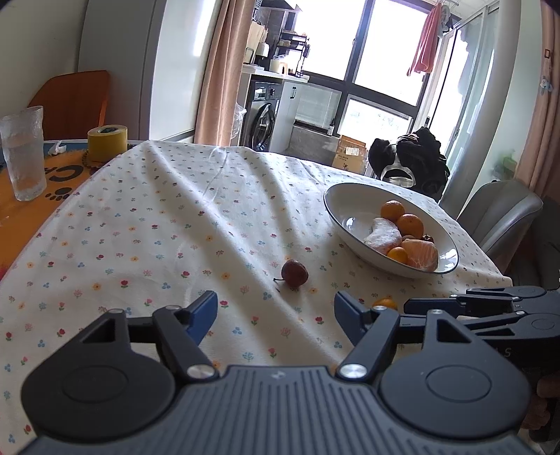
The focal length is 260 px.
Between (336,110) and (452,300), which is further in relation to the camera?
(336,110)

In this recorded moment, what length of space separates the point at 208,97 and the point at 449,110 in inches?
70.31

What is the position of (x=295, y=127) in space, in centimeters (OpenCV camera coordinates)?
(20.6, -118.6, 274.9)

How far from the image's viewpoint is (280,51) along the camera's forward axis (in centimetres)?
235.3

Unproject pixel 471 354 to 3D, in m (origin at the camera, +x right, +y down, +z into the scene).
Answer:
(0.056, 0.035, 0.053)

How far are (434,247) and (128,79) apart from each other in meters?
1.067

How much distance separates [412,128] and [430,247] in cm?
278.5

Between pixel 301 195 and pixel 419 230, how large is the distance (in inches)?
7.40

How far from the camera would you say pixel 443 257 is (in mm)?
305

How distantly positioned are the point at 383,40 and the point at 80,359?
305.9 cm

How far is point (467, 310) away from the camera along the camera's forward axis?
171 mm

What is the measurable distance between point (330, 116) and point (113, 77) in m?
2.422

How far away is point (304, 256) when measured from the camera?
278 mm

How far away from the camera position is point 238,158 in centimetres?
49.4

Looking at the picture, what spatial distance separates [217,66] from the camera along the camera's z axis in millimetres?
1012

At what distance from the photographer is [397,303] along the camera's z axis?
0.820 feet

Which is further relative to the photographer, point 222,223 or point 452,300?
point 222,223

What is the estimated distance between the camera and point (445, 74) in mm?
1553

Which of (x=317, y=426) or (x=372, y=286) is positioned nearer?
(x=317, y=426)

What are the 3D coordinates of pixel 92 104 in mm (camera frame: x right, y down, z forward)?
(-694, -488, 708)

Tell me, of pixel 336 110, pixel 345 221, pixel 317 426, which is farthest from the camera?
pixel 336 110

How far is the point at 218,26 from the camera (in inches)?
34.74

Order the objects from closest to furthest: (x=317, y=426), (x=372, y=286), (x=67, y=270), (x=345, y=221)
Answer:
1. (x=317, y=426)
2. (x=67, y=270)
3. (x=372, y=286)
4. (x=345, y=221)
